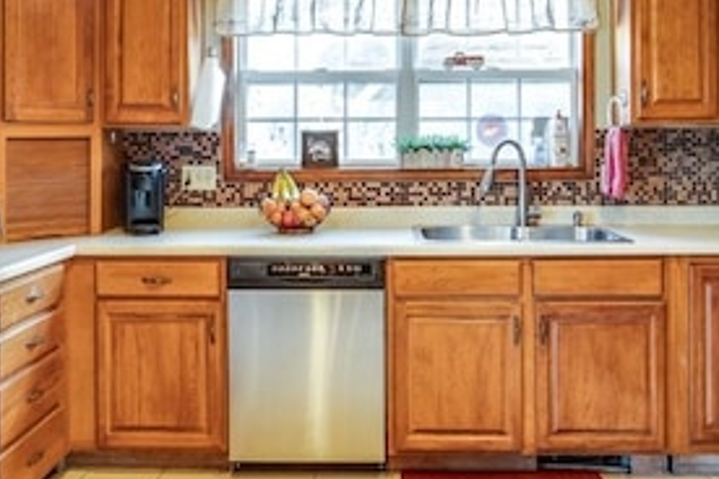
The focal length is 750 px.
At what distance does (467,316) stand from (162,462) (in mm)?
1276

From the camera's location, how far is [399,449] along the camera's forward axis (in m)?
2.90

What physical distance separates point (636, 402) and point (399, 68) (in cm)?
170

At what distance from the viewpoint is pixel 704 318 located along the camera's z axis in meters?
2.79

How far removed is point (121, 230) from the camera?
325cm

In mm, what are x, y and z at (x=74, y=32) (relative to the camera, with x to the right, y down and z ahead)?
(-1145, -838, 2946)

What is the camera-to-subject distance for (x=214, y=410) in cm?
289

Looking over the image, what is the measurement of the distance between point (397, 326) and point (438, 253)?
31 centimetres

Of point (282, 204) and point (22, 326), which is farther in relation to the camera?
point (282, 204)

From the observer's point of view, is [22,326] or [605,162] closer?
[22,326]

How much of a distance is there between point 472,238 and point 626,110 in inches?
33.1

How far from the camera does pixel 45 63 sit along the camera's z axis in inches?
114

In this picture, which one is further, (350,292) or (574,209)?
(574,209)

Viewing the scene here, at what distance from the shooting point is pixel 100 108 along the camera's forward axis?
121 inches

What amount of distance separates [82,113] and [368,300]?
1.38 metres

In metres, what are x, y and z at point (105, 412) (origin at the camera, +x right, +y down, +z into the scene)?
(-0.94, 0.62, 2.90)

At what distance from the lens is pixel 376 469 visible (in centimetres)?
295

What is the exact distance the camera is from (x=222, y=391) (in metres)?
2.88

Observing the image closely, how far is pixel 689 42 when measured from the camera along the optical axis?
117 inches

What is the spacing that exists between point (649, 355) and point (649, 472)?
17.7 inches

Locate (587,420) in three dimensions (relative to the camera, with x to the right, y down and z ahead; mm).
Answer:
(832, 641, 2861)
